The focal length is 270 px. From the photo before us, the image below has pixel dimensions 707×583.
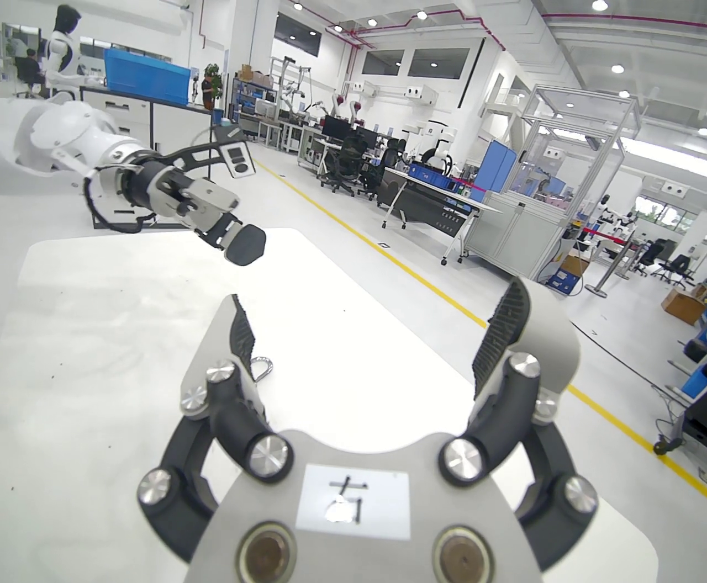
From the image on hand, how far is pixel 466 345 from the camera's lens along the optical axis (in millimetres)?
1843

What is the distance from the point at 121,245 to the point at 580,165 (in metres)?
3.98

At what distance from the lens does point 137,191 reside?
297 mm

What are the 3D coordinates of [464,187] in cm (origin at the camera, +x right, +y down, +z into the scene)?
(154.9, -129.4, 357.7)

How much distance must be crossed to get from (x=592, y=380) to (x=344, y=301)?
7.445 feet

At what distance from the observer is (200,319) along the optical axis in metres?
0.43

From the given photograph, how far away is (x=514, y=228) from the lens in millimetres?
3081

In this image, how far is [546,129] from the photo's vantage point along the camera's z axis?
2.88m

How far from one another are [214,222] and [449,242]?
411.8 cm

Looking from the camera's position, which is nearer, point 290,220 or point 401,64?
point 290,220

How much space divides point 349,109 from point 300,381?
7.71 m

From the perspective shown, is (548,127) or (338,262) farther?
(548,127)

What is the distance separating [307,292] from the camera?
0.57 m

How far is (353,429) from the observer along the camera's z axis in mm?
335

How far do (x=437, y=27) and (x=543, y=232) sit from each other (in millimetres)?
5484

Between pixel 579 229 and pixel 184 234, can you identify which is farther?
pixel 579 229

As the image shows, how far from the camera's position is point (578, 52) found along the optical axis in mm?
4127

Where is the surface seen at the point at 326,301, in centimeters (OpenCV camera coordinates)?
(-5.3, 4.1, 55.9)

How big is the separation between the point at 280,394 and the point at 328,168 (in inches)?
224.98

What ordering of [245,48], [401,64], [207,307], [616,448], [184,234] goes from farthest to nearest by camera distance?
1. [401,64]
2. [245,48]
3. [616,448]
4. [184,234]
5. [207,307]

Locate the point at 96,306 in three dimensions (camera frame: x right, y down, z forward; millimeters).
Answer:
(-414, 40, 403)

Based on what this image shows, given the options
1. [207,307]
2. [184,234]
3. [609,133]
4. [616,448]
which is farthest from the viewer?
[609,133]

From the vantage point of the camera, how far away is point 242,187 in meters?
3.79
